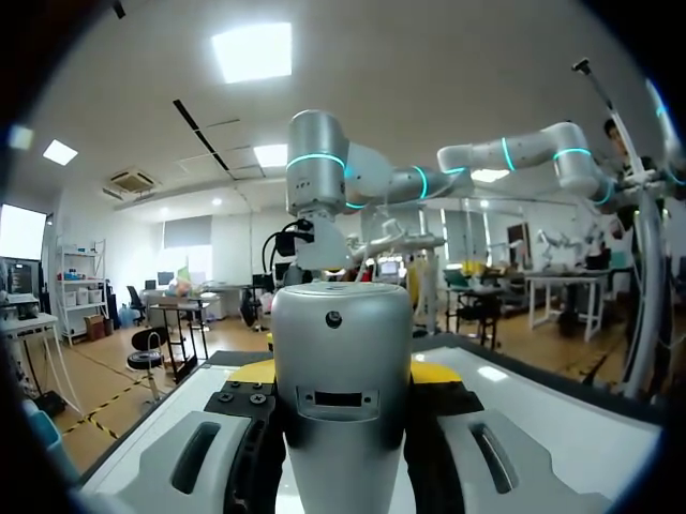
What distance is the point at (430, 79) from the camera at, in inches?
Approximately 57.5 in.
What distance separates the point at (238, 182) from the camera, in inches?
Approximately 134.3 in.
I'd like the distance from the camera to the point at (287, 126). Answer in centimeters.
Approximately 222.0 cm.
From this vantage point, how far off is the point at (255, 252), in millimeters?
Approximately 4354 mm.
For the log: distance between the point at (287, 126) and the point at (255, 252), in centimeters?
Approximately 278.6 cm.
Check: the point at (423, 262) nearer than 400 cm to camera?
Yes.
